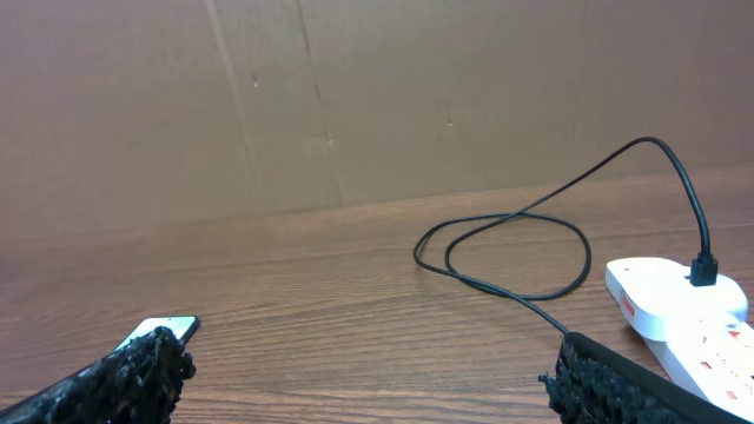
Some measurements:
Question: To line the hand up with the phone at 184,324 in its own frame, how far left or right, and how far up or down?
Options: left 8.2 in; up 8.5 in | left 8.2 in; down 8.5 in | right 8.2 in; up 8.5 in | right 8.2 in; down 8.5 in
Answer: left 8.2 in; down 8.5 in

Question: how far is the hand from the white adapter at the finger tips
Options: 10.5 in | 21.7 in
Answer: 10.5 in

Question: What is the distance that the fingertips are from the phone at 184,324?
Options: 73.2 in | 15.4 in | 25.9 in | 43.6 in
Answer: 15.4 in

